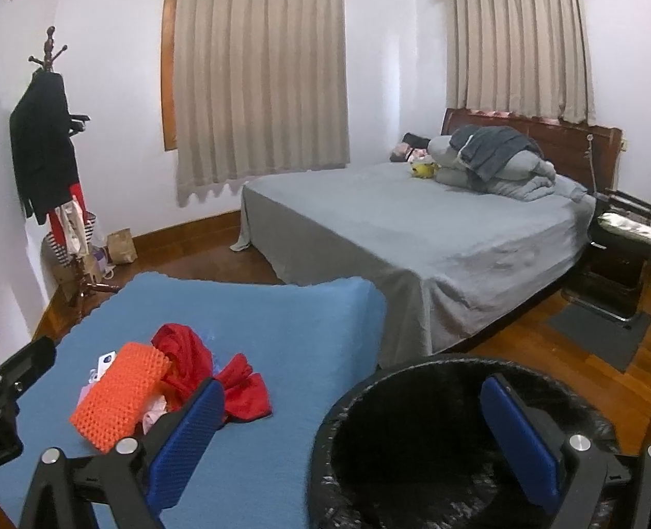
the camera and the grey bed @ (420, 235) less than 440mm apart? no
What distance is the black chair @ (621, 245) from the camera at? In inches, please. 41in
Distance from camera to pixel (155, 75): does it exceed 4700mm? no
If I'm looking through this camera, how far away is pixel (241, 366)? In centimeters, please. 38cm
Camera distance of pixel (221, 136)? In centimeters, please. 234cm
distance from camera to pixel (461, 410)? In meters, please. 0.38m
